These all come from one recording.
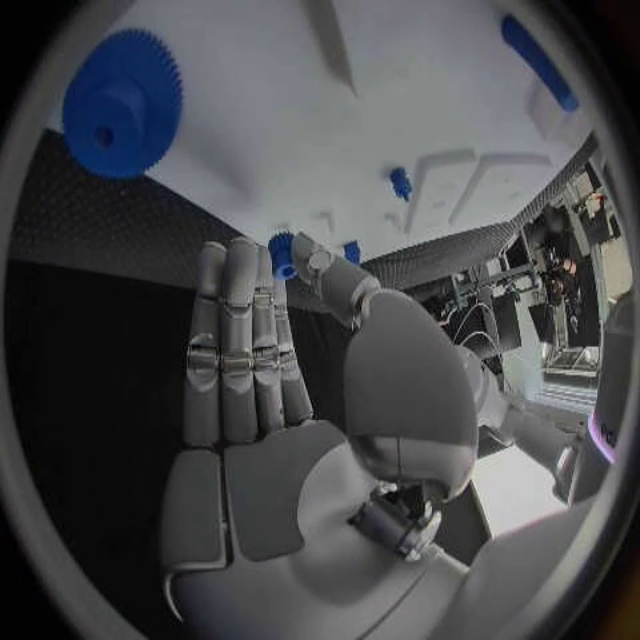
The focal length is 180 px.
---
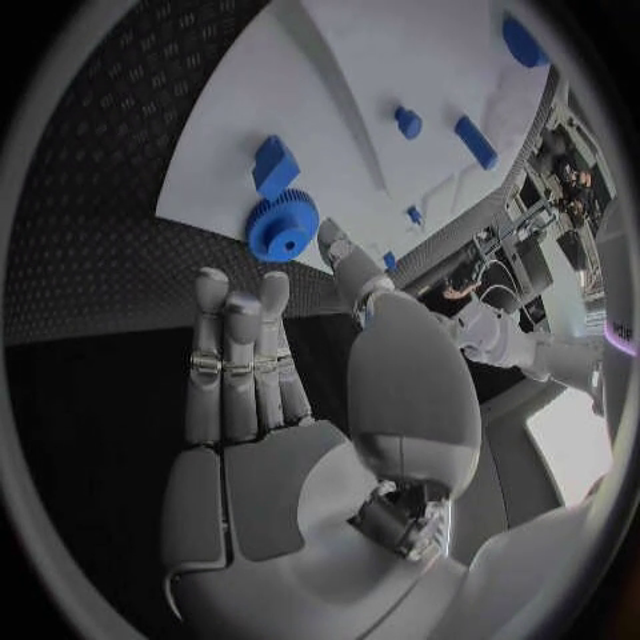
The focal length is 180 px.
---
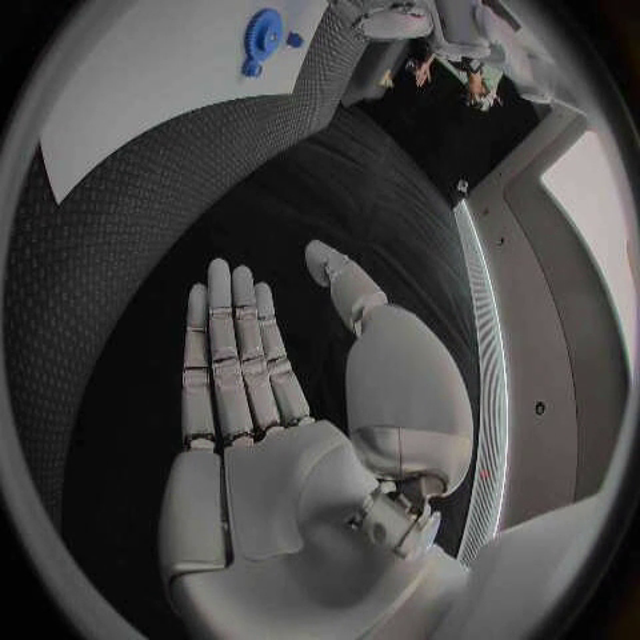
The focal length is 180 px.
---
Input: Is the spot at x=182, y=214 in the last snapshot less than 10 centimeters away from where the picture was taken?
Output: no
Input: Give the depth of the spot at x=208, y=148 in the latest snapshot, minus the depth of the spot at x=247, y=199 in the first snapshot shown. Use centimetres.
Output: 6.2
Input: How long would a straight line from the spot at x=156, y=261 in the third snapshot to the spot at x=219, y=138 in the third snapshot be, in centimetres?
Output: 16.9
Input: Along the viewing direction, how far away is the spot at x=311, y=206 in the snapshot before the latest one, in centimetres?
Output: 12.6
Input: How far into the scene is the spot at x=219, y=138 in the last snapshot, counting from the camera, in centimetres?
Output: 18.5
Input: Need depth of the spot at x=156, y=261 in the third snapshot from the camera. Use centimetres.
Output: 19.7
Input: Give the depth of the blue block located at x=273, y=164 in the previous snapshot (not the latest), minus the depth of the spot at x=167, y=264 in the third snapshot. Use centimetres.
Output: -14.4
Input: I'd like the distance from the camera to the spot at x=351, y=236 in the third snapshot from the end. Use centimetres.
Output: 20.5
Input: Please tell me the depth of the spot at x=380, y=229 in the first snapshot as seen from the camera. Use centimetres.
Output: 20.0
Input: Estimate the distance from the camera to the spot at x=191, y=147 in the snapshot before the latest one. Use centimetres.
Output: 6.3
